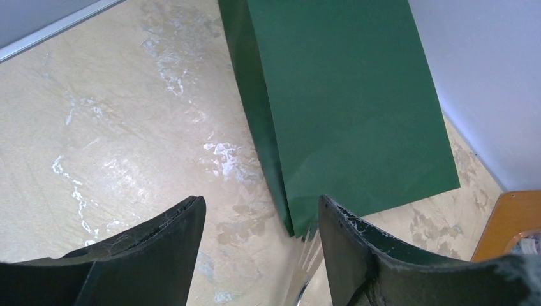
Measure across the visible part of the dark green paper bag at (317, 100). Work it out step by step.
Real span ≈ 24.6 cm
Edge pixels: (248, 121), (428, 67)
Span in pixels = √((428 − 248)² + (121 − 67)²) = 188 px
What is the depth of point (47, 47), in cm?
28.0
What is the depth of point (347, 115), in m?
0.300
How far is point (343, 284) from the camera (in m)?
0.097
